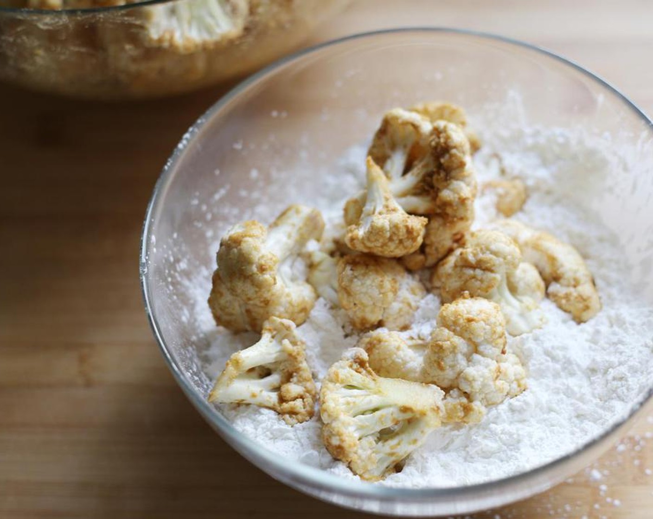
Estimate the true distance between the spot at pixel [489, 344] and the cauliflower floret at [454, 357]. Tell me briefly.
About 1.3 centimeters.
Say the depth of the spot at pixel [102, 397]. Tell me briefly.
50.7 centimeters, roughly.
Check whether the distance from the camera to the cauliflower floret at [454, 357] is below 110 centimeters.
yes
